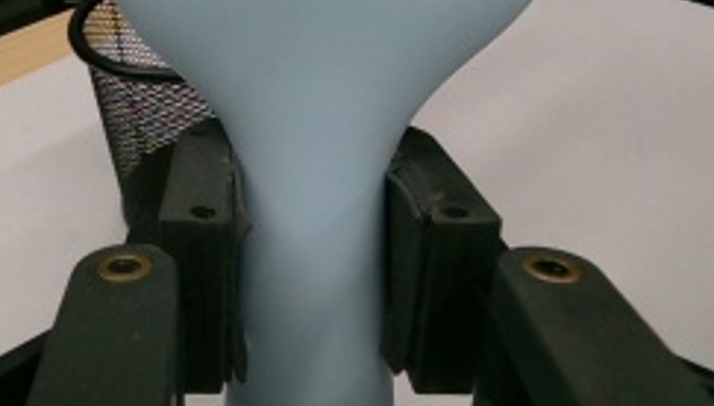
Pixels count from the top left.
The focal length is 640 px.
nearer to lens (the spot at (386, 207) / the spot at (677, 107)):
The spot at (386, 207).
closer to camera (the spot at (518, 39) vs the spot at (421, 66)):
The spot at (421, 66).
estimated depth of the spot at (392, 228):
0.096 m.
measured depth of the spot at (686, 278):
0.290 m.
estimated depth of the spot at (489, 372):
0.083 m.
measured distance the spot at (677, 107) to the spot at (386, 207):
0.336 m.
